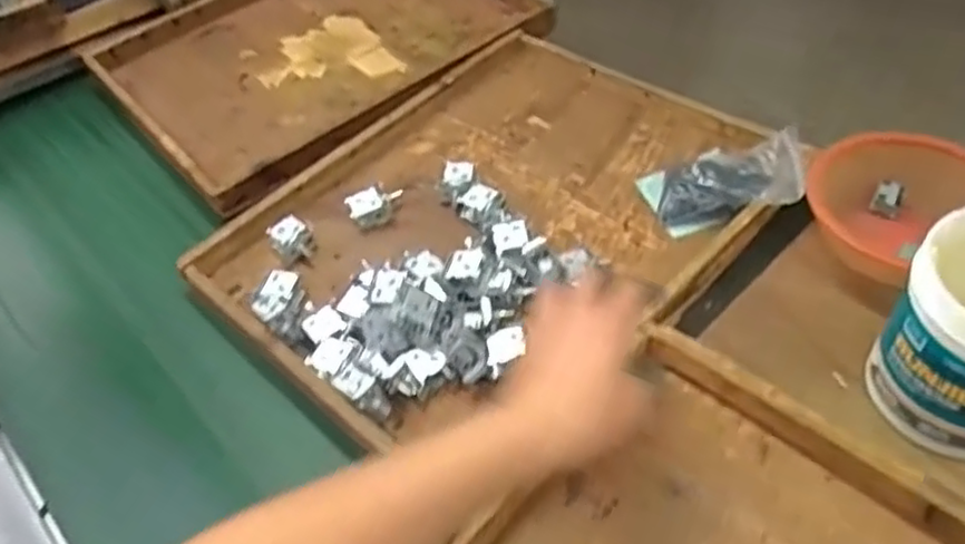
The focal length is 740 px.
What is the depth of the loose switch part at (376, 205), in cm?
77.2
